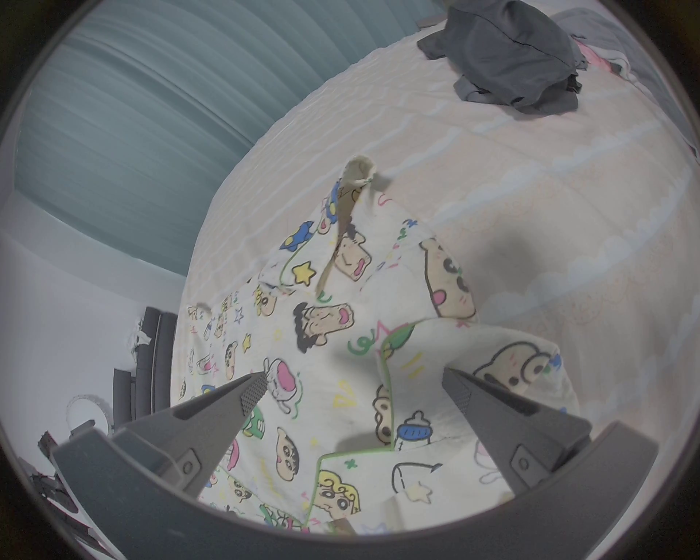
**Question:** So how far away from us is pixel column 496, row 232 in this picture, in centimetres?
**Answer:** Looks like 10.0 centimetres.

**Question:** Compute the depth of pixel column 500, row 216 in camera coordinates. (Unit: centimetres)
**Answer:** The camera is 10.1 centimetres from pixel column 500, row 216.

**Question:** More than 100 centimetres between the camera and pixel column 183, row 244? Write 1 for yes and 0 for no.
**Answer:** 1

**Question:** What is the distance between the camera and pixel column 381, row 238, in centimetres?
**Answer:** Roughly 14.8 centimetres.

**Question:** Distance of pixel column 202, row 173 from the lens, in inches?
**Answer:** Roughly 39.5 inches.

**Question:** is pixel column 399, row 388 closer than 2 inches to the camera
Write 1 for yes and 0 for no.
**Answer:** 0

